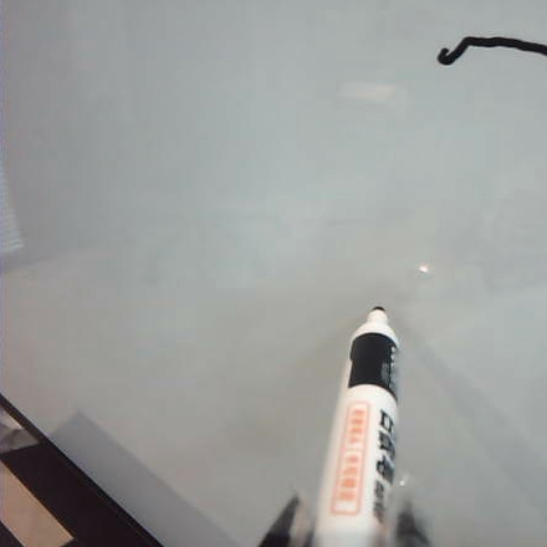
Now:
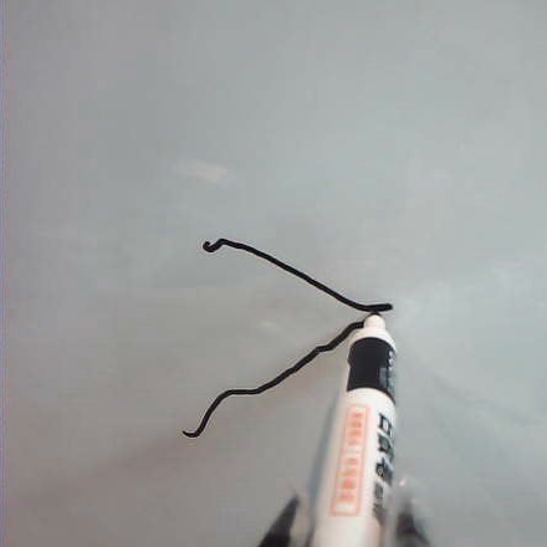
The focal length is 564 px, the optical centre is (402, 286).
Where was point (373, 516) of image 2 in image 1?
on the gripper
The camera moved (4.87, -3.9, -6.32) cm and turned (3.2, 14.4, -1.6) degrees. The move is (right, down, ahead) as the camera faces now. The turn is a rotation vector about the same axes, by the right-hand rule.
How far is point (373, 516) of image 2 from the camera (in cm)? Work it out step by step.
In image 1: it moves with the camera, so can't triangulate
Depth by eye: about 10.1 cm
